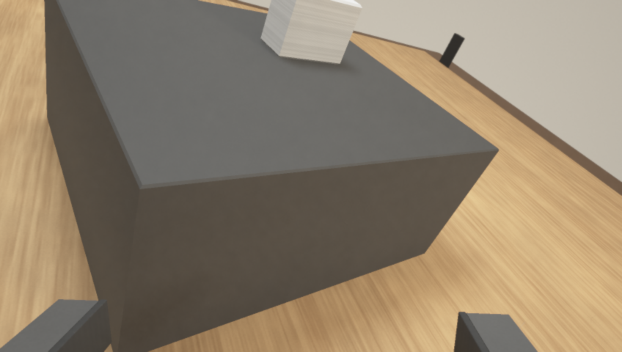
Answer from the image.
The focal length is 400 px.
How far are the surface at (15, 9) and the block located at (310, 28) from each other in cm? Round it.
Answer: 32
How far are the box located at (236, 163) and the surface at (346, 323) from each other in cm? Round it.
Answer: 13
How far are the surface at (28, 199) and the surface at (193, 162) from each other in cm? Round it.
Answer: 14
